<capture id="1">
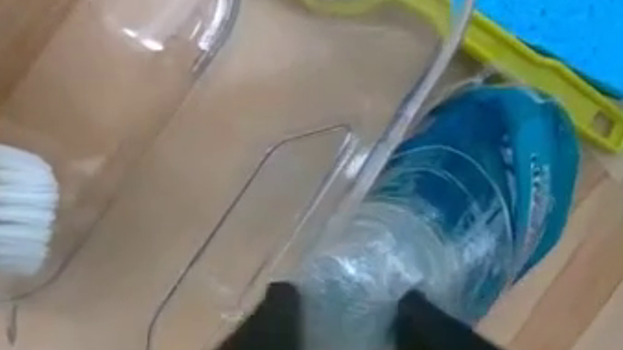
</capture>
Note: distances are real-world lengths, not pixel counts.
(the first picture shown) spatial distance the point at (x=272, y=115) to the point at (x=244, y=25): 32 millimeters
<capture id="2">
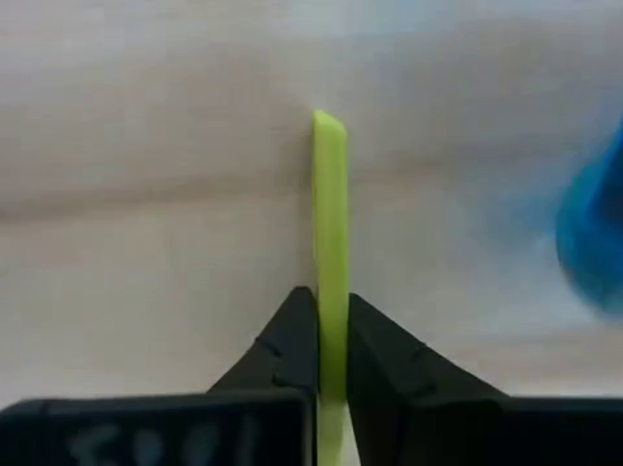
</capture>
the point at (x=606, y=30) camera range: 109 millimeters
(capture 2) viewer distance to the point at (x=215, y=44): 91 millimeters
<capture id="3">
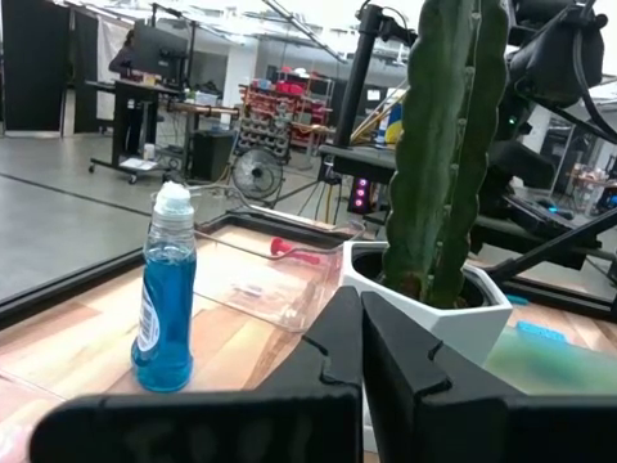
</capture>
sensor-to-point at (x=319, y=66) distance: 3976 millimeters
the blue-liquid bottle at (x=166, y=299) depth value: 315 millimeters
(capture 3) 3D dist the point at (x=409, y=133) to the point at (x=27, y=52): 4290 millimeters
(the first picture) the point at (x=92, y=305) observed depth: 205 millimeters
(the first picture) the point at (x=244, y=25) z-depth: 199 millimeters
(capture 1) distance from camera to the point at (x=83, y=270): 201 millimeters
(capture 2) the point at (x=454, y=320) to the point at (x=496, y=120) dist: 57 millimeters
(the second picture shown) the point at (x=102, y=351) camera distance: 106 millimeters
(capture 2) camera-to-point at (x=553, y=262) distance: 126 millimeters
